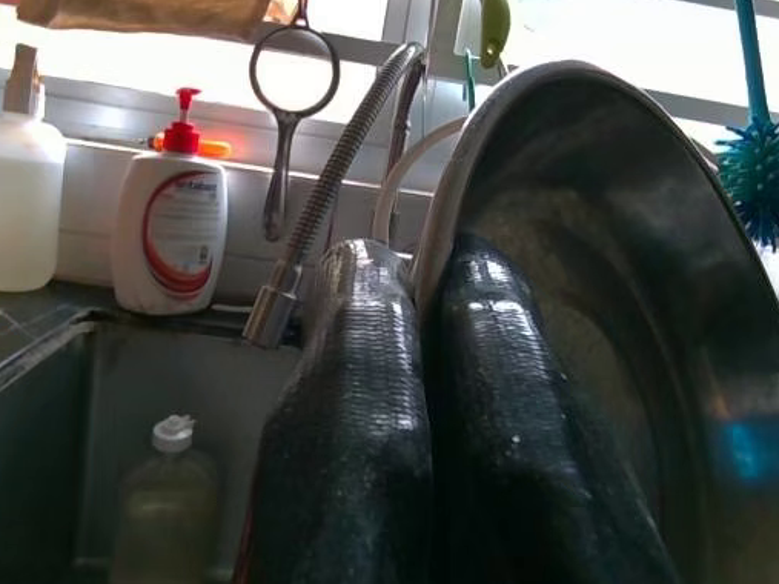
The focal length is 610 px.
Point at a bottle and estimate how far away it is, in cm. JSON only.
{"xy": [17, 151], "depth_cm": 49.6}
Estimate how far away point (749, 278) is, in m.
0.203
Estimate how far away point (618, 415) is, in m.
0.196
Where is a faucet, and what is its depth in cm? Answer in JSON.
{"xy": [277, 298], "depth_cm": 35.7}
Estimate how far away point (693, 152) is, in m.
0.189
